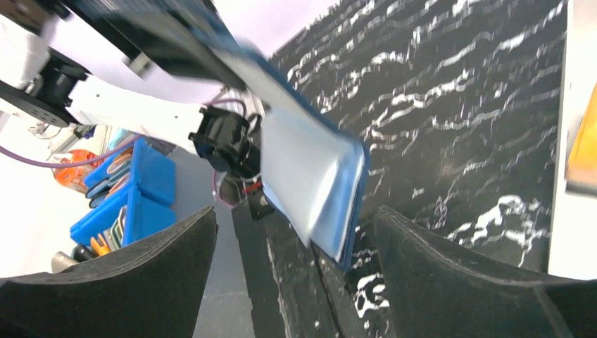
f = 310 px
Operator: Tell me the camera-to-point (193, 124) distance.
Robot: 45.6cm from the camera.
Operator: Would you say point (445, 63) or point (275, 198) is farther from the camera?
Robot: Point (445, 63) is further away.
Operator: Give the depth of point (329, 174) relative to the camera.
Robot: Its depth is about 16.4cm.
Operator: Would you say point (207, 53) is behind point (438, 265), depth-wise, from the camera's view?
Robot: yep
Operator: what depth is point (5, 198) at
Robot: Looks like 189.0cm.
